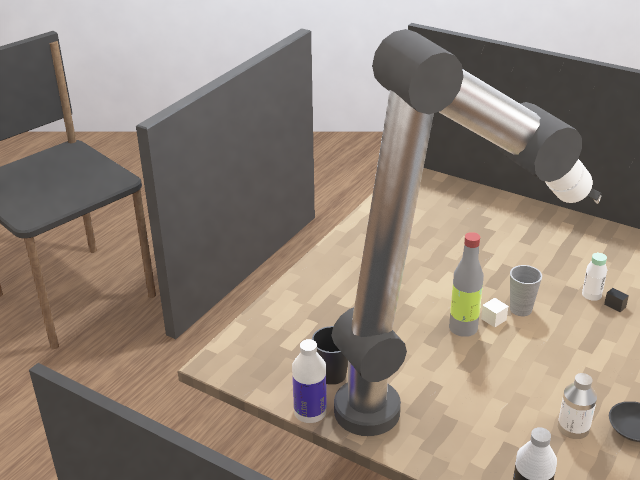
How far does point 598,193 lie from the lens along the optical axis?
1.580 metres

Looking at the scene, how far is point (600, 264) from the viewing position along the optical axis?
1901 mm

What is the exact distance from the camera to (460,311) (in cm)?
182.2

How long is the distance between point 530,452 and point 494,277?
2.210ft

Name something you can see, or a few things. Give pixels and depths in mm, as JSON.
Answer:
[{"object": "bottle", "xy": [577, 407], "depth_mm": 1576}]

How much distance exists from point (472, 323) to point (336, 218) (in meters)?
1.694

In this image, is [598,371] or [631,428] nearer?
[631,428]

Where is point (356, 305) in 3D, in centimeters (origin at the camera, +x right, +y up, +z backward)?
(6.2, -11.2, -152.6)

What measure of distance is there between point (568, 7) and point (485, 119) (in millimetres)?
2639

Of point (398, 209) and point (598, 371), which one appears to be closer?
point (398, 209)

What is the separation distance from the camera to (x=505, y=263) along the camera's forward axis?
2065 mm

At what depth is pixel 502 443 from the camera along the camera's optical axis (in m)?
1.612

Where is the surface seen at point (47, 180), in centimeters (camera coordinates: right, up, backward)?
(-87.1, 19.0, -285.8)

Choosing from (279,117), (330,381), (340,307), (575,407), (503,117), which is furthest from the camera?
(279,117)

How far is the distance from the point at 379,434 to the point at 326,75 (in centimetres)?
255.5

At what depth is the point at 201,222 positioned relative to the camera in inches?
111.61

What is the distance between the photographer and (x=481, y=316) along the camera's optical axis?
1898 millimetres

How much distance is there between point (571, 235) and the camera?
2.156 meters
